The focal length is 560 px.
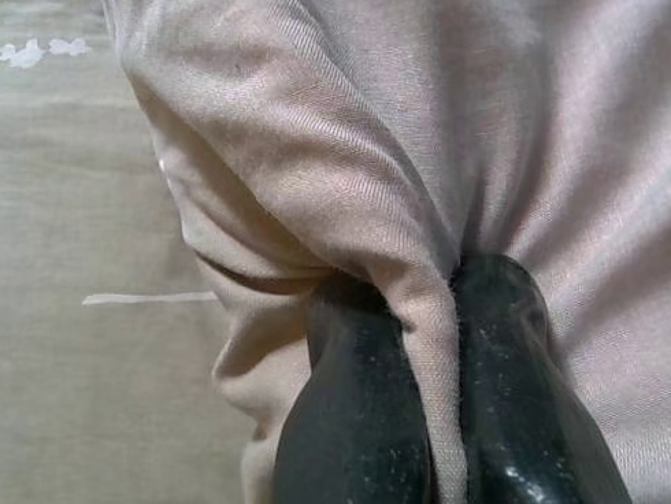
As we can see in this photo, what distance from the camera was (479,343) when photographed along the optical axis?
0.215ft

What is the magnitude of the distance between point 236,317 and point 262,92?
56 millimetres

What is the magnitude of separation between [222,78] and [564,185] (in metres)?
0.060

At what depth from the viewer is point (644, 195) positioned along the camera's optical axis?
0.091 m

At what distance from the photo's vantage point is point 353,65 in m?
0.086

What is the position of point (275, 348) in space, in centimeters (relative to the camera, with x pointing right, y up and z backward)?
(-1.3, -2.1, -11.8)

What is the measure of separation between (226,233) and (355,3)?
4.7cm

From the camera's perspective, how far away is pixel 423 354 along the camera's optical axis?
0.207 ft

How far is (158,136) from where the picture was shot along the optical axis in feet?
0.371

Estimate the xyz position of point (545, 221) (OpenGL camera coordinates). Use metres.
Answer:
(0.037, 0.005, -0.095)

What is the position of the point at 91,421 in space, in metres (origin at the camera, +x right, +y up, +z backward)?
(-0.075, -0.052, -0.174)

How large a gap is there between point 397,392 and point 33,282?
6.47 inches

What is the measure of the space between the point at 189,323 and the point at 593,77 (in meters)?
0.139

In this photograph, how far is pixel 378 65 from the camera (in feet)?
0.285

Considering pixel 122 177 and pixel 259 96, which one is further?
pixel 122 177

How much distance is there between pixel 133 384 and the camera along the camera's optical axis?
0.178 metres

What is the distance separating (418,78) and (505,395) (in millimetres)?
52

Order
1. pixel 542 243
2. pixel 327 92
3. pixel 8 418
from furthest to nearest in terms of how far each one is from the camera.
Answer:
pixel 8 418 > pixel 542 243 > pixel 327 92

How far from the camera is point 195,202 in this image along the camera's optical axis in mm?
112

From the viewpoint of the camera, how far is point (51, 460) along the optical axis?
170mm

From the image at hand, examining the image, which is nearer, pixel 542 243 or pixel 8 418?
pixel 542 243

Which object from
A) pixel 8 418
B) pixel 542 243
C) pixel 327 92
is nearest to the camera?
pixel 327 92

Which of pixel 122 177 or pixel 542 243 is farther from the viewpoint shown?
pixel 122 177
